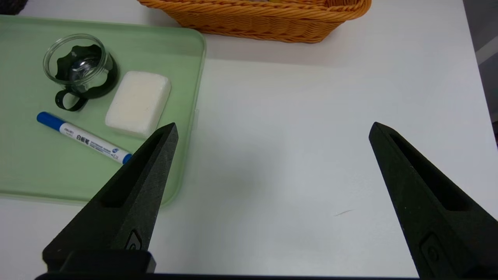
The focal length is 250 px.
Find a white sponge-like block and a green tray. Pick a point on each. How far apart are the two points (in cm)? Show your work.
White sponge-like block: pixel (141, 97), depth: about 32.2 cm
Green tray: pixel (52, 169), depth: about 32.0 cm
Gap in the image plane: about 14.6 cm
Depth gap = 32.2 - 32.0 = 0.2 cm
Total distance = sqrt(gap in the image plane^2 + depth gap^2) = sqrt(14.6^2 + 0.2^2) = 14.6 cm
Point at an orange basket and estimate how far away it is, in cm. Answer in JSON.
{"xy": [291, 20], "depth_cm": 32.0}
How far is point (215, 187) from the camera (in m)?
0.312
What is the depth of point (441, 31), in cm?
39.4
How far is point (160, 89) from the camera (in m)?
0.327
